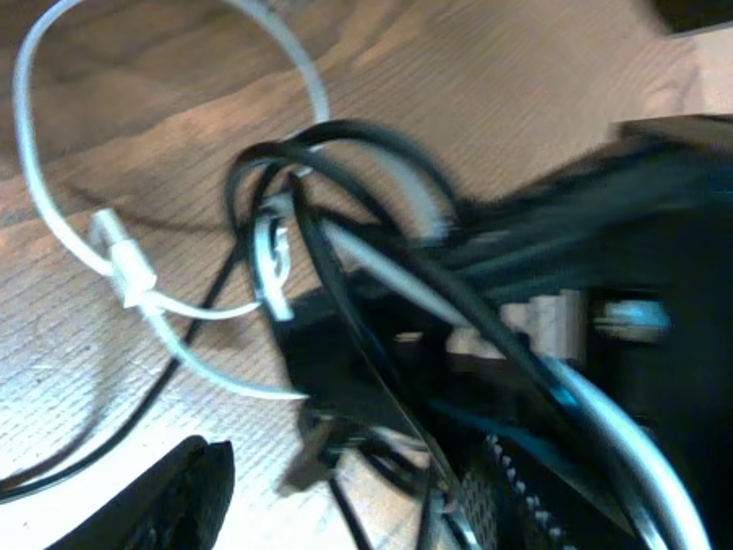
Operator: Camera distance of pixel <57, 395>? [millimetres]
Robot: 195mm.
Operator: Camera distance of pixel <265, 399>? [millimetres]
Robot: 255mm.
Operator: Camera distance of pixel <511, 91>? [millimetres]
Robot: 377mm.
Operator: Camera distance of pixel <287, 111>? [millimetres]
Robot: 256mm.
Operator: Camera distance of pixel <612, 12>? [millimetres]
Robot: 473mm.
